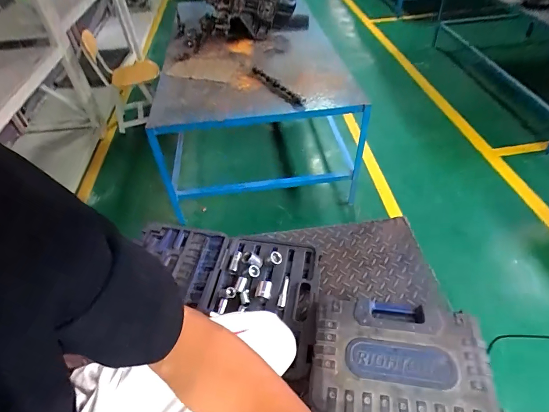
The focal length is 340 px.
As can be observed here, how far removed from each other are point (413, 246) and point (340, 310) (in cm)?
35.5

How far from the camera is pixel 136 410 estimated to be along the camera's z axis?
0.492 metres

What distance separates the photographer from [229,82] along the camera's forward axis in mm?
1841

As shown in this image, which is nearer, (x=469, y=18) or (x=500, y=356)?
(x=500, y=356)

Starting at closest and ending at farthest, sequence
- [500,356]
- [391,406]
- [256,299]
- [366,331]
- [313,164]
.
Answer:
[391,406] < [366,331] < [256,299] < [500,356] < [313,164]

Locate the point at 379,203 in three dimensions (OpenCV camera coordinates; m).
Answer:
(0.615, -0.014, 2.001)

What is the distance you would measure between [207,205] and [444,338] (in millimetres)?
1949

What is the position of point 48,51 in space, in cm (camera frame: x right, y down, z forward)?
(-142.0, -97.4, 215.5)

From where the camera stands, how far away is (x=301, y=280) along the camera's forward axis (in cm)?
96.0

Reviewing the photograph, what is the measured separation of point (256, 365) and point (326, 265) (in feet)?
2.348

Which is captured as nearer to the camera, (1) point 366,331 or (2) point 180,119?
(1) point 366,331

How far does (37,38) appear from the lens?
2.101 meters

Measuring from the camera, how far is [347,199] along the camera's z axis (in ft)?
6.793

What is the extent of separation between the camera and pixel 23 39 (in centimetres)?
208.9

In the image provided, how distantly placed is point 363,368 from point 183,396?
1.726 ft

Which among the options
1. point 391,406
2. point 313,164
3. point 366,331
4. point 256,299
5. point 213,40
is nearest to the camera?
point 391,406

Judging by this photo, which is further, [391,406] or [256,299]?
[256,299]

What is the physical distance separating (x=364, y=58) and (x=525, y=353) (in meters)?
2.021

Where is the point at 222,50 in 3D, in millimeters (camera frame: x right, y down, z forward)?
(-292, -884, 1944)

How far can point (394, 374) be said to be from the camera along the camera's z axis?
28.91 inches

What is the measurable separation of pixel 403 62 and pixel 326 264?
1744 mm

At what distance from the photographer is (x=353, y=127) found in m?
2.070

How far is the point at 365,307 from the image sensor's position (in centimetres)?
83.1
